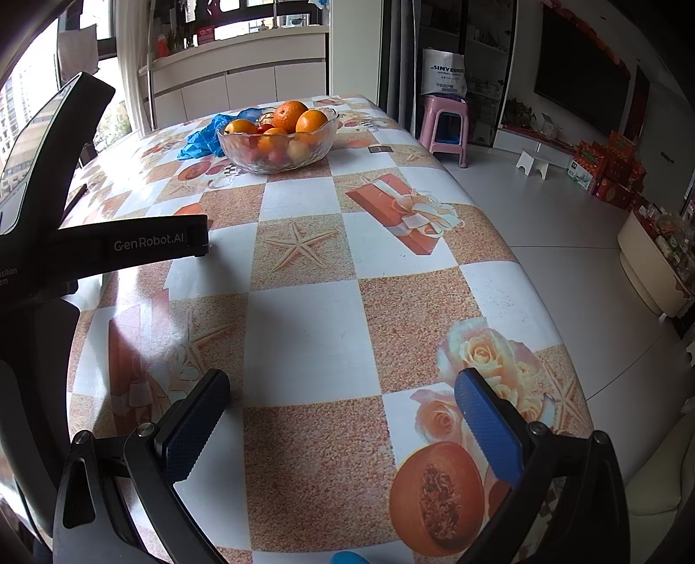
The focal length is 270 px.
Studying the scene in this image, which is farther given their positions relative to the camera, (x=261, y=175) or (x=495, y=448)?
(x=261, y=175)

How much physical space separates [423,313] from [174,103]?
1793 millimetres

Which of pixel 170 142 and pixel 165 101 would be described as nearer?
pixel 170 142

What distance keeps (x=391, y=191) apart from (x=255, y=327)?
15.5cm

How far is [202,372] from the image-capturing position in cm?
11.6

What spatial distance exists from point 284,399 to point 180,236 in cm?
8.6

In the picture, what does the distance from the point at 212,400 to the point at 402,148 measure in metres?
0.299

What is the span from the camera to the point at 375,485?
0.085 metres

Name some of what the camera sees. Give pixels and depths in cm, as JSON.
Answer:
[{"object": "pink stool", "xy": [448, 126], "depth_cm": 132.9}]

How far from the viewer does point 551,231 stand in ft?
3.740

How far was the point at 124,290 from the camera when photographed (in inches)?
5.72

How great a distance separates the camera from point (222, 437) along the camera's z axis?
97 mm

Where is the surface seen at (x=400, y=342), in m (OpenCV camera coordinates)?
(0.029, 0.022, 0.125)

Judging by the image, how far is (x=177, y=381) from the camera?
0.111m

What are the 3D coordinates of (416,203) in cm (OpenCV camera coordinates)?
(5.9, -7.3, 19.6)

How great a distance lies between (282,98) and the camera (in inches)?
47.37

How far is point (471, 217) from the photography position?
0.184m

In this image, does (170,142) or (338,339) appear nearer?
(338,339)
